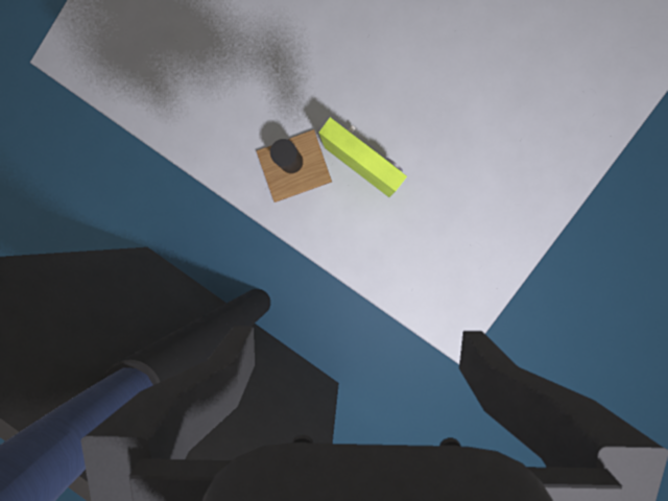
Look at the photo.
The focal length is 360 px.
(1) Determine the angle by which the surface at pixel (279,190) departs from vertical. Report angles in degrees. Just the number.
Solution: 90
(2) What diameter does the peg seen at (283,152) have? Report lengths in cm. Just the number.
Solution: 3.3
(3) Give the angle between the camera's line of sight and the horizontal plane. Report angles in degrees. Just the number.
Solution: 86
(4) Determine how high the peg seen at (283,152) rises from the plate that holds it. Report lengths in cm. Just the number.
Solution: 5.5
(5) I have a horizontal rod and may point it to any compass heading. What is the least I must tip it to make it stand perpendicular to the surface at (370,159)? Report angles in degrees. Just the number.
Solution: 90
